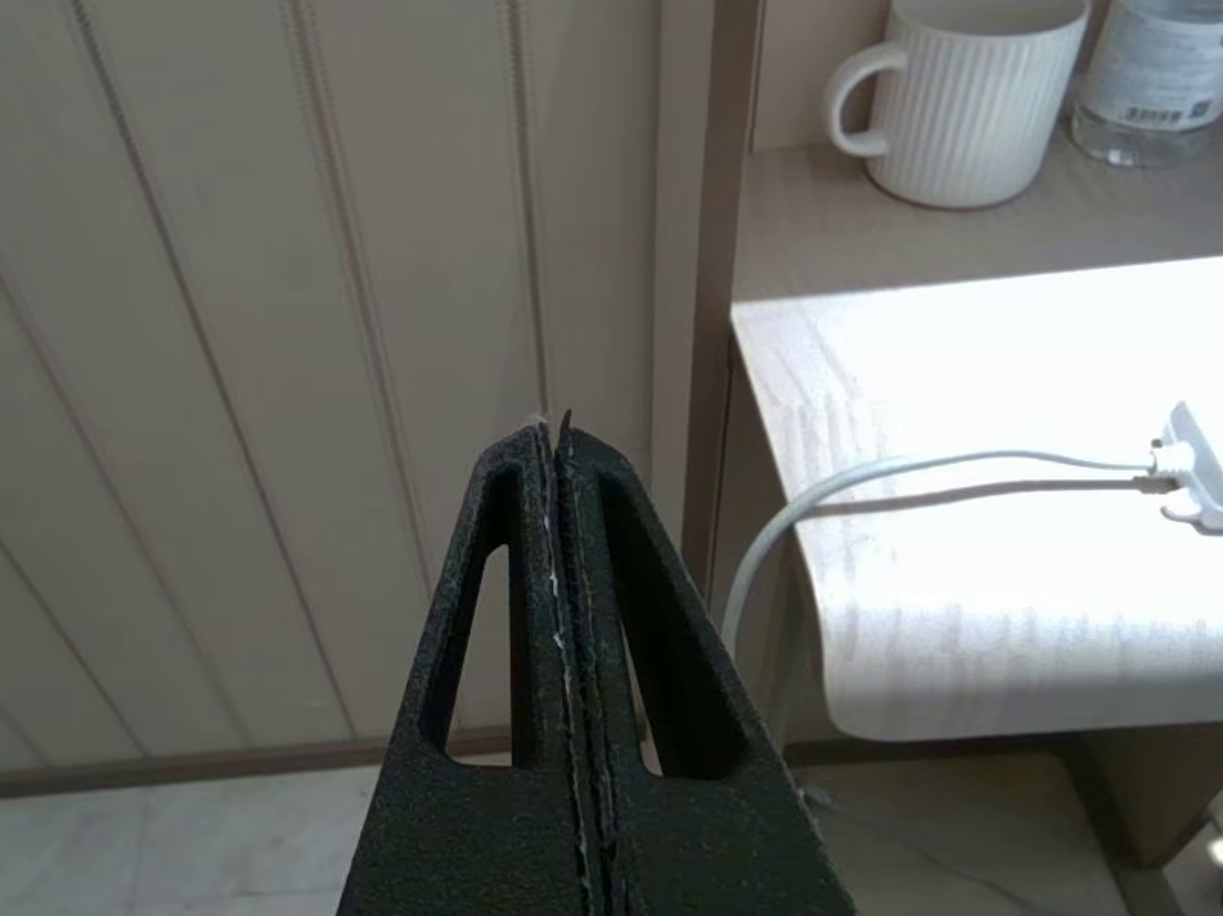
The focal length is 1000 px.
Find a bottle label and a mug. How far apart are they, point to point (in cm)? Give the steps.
Bottle label: pixel (1167, 65), depth ≈ 49.5 cm
Mug: pixel (934, 129), depth ≈ 50.1 cm
Difference across the image ≈ 11.7 cm
Depth difference = 50.1 - 49.5 = 0.6 cm
Total distance = √(difference across the image² + depth difference²) = √(11.7² + 0.6²) = 11.7 cm
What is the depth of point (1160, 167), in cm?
53.2
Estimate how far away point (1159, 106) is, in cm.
50.8
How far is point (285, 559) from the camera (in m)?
0.89
